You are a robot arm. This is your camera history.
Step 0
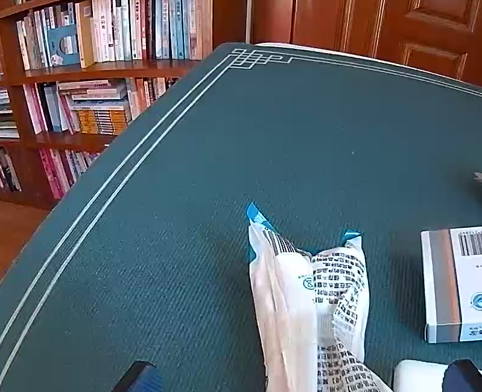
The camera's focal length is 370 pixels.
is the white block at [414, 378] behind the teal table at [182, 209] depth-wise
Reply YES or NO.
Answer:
NO.
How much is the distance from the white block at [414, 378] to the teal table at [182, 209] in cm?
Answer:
17.7 centimetres.
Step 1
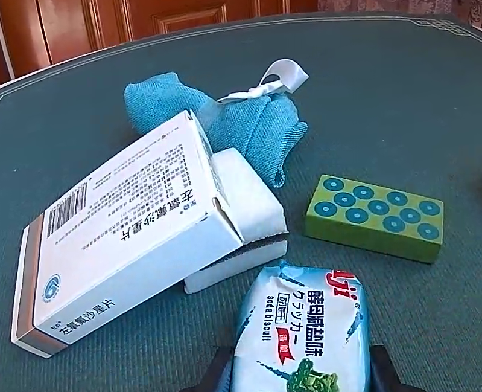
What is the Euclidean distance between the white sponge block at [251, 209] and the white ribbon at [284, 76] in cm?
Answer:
9.3 centimetres.
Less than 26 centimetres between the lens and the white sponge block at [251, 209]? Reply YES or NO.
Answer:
YES.
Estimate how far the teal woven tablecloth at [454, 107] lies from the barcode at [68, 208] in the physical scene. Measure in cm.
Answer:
27.1 centimetres.
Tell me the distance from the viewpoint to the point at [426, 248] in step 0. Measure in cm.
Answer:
18.5 centimetres.
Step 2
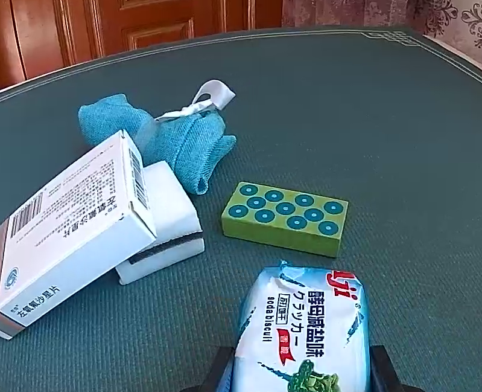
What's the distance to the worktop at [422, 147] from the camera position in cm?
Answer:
25.5 centimetres.
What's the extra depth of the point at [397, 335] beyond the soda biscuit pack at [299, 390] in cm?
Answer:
5.0 centimetres.
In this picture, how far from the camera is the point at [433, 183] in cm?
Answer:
22.1 centimetres.
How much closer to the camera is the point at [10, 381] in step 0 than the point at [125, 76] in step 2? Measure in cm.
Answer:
24.0 centimetres.
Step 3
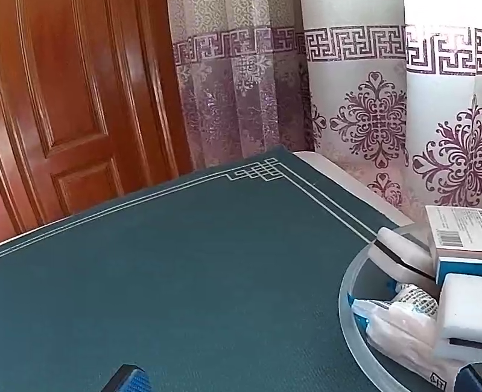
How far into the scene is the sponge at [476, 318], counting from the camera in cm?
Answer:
16.0 centimetres.
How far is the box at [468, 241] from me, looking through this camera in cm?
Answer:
23.3 centimetres.
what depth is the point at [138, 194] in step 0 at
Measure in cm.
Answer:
26.4 centimetres.
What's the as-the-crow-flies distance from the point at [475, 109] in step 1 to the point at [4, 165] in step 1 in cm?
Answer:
38.0 centimetres.
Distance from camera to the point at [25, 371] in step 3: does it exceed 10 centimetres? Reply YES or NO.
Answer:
YES.
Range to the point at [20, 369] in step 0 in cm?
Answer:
16.0 centimetres.
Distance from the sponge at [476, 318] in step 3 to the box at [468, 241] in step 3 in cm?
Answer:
9.0 centimetres.
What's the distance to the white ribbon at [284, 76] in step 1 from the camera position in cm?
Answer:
19.7 centimetres.
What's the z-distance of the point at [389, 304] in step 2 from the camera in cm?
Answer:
15.3 centimetres.
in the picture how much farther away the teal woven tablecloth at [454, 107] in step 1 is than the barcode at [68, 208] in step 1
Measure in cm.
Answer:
10.3 centimetres.
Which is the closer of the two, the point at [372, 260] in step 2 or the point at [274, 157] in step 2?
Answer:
The point at [372, 260] in step 2.
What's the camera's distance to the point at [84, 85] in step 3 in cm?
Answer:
92.3 centimetres.
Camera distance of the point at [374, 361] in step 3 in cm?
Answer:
19.0 centimetres.
